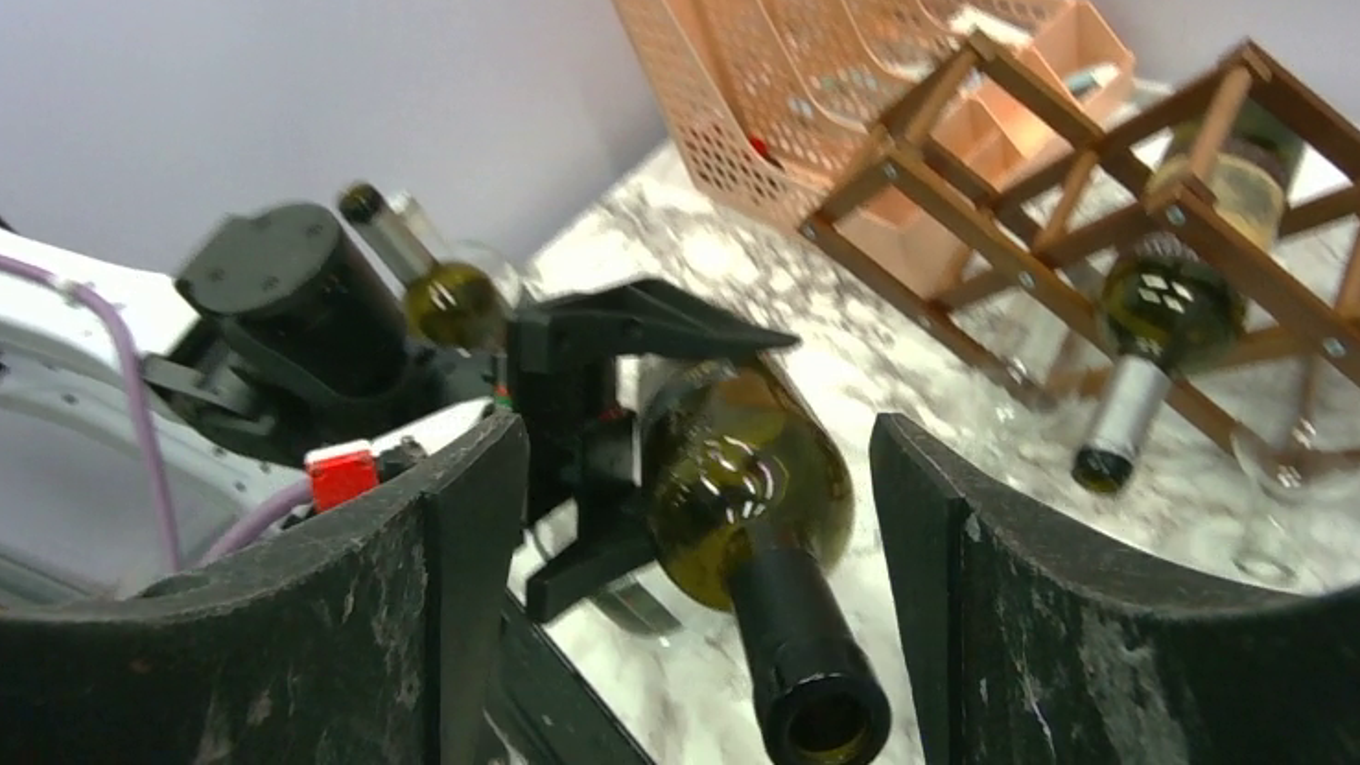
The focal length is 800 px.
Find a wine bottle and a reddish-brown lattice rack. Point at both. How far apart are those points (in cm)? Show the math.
Wine bottle: at (750, 511), depth ≈ 25.3 cm
Reddish-brown lattice rack: at (1336, 330), depth ≈ 38.1 cm
Offset across the image ≈ 29.2 cm
Depth offset = 38.1 - 25.3 = 12.8 cm
Total distance = √(offset across the image² + depth offset²) = √(29.2² + 12.8²) = 31.9 cm
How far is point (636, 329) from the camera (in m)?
0.313
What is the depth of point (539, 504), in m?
0.332
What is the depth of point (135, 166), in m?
0.665
